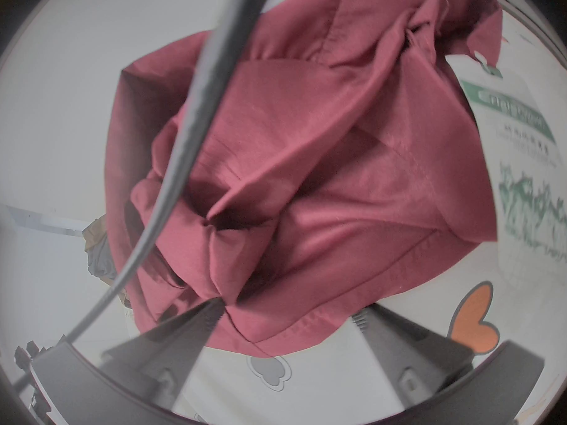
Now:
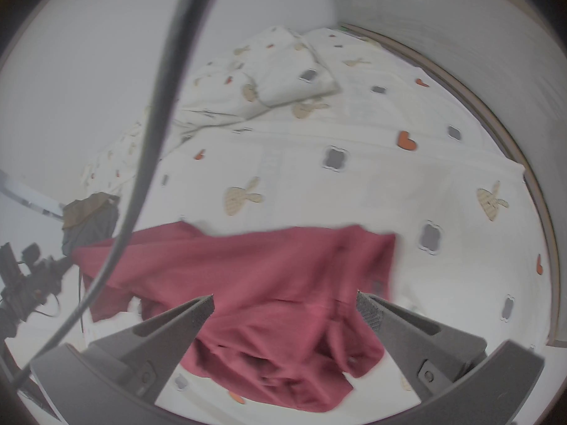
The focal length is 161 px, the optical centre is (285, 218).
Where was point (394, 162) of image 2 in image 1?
out of view
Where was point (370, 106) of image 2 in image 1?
out of view
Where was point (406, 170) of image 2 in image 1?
out of view
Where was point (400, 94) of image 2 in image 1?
out of view
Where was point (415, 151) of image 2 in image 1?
out of view
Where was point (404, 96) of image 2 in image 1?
out of view
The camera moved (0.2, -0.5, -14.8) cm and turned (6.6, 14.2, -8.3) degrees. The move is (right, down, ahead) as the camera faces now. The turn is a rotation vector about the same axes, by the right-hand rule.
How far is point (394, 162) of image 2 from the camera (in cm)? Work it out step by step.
In image 1: out of view, so can't triangulate
Depth ~ 22.3 cm
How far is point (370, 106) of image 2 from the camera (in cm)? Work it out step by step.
In image 1: out of view, so can't triangulate
Depth ~ 27.3 cm
